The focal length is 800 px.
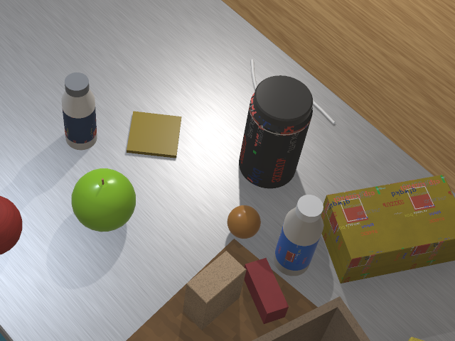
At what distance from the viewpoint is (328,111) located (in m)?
1.168

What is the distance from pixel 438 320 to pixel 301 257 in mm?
192

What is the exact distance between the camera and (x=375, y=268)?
3.277 ft

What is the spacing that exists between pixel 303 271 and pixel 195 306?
0.160 meters

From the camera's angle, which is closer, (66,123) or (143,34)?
(66,123)

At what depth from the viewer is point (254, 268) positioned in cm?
97.3

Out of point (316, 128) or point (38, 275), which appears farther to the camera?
point (316, 128)

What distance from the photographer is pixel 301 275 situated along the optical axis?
1011mm

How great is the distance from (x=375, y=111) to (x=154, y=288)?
550 millimetres

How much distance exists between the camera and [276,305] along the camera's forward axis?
3.109 ft

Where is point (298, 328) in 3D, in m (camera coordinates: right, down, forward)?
(0.074, 0.166, 0.842)

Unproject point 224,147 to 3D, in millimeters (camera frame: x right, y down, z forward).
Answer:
(-4, -32, 1112)

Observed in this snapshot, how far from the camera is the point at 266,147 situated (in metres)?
1.002

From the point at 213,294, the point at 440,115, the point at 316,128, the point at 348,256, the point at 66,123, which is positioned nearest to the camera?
the point at 213,294

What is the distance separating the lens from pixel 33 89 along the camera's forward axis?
1.136 meters

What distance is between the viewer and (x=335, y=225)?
0.990m

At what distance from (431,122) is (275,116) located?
39.4 cm
